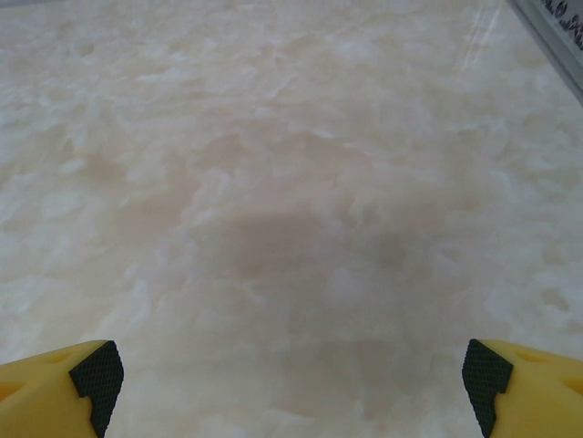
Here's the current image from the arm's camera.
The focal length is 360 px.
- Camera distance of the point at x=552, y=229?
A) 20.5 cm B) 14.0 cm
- A
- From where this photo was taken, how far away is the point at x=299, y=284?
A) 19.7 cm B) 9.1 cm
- A
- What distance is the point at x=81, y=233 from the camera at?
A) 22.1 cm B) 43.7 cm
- A
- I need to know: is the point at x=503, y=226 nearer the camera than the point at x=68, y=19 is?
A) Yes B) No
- A
